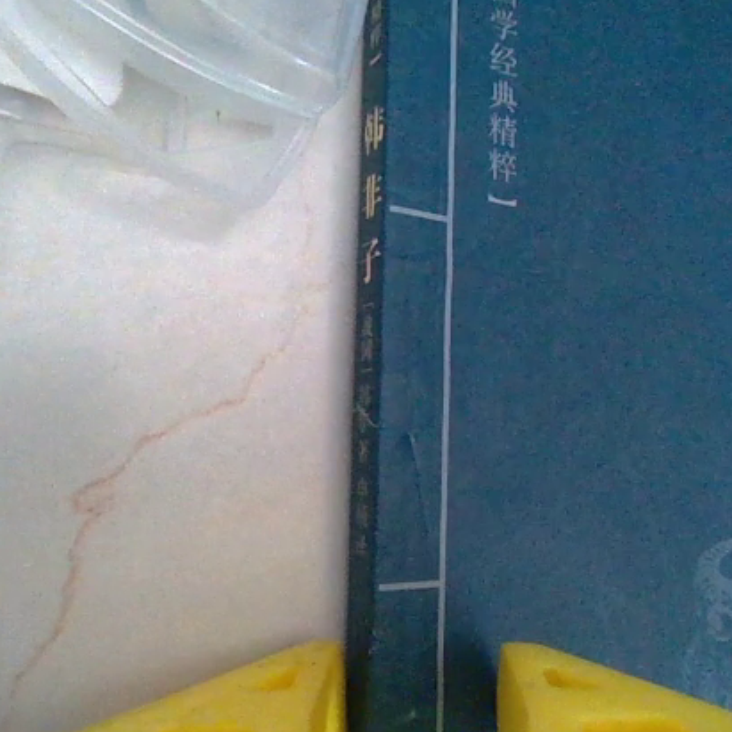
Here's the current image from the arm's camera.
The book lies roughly 6.2 centimeters from the fingertips.
